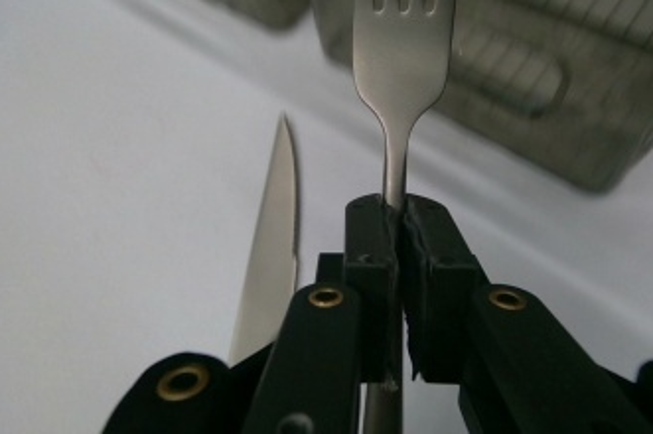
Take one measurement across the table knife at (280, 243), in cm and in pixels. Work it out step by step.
Actual size ~ 2.1 cm
Endpoints: (252, 237), (299, 247)
Size in pixels = sqrt((299 - 252)**2 + (247 - 237)**2) = 48 px
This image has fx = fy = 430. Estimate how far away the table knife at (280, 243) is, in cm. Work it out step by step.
Depth = focal length * actual size / size in pixels = 430 * 2.1 / 48 = 18.8 cm
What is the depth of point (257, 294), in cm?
17.1
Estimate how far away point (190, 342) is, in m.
0.168
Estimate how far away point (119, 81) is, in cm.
23.4
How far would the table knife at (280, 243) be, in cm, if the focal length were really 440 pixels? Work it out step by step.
Depth = focal length * actual size / size in pixels = 440 * 2.1 / 48 = 19.2 cm
